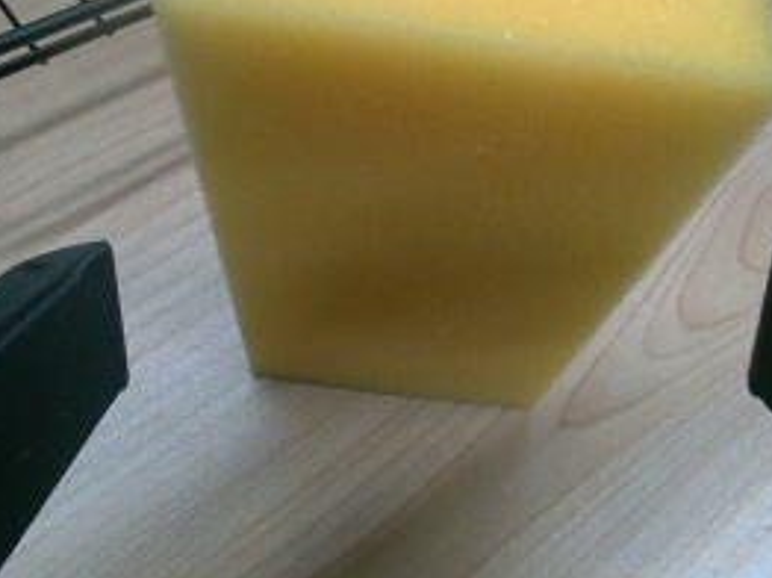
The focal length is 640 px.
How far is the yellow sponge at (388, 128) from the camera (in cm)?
7.7
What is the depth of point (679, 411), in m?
0.159
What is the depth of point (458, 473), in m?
0.148
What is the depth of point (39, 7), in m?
0.218
